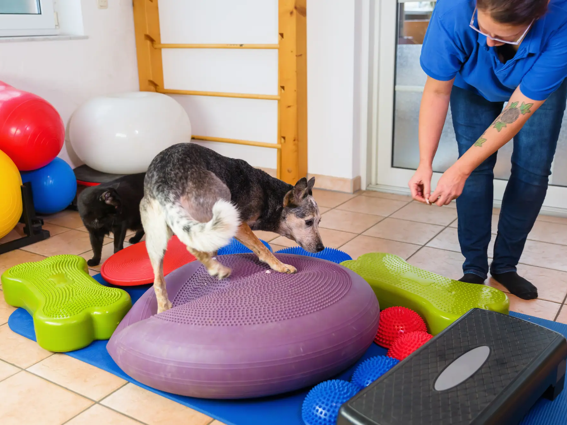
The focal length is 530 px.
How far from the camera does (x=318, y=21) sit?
364cm

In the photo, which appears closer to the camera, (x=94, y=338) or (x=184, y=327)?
(x=184, y=327)

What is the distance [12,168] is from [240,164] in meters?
1.39

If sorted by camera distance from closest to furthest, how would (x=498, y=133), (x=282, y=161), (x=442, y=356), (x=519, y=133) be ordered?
(x=442, y=356) → (x=498, y=133) → (x=519, y=133) → (x=282, y=161)

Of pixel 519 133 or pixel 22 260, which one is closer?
pixel 519 133

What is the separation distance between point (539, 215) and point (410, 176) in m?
0.88

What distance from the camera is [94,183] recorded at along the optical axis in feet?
11.5

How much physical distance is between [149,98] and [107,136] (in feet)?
1.32

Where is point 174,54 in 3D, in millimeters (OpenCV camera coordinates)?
(-875, -1270, 4296)

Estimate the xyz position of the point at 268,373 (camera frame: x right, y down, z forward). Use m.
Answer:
(-0.04, 0.46, 1.52)

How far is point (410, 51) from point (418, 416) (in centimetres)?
291

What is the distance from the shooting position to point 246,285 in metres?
1.84

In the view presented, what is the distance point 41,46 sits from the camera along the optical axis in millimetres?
3667

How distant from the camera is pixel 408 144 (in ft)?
12.5

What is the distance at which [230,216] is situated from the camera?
157 cm

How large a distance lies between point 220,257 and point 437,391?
3.69 ft

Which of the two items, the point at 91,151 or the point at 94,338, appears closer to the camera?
the point at 94,338

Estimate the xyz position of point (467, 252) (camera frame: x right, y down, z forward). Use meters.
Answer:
(0.81, 0.18, 2.35)

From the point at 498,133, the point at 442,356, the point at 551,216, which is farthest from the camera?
the point at 551,216

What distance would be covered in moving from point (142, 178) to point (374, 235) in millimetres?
1327

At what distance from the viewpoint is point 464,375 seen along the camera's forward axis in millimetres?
1359

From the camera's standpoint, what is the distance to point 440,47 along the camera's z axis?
69.4 inches

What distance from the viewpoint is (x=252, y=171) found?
2.16 meters
